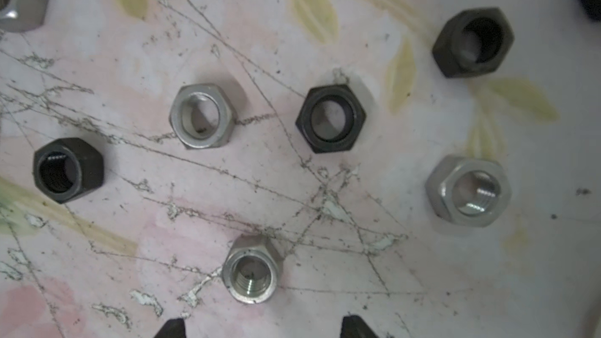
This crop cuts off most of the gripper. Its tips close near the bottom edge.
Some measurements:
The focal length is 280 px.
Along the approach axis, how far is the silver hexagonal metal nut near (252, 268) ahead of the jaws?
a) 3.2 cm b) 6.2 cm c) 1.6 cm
a
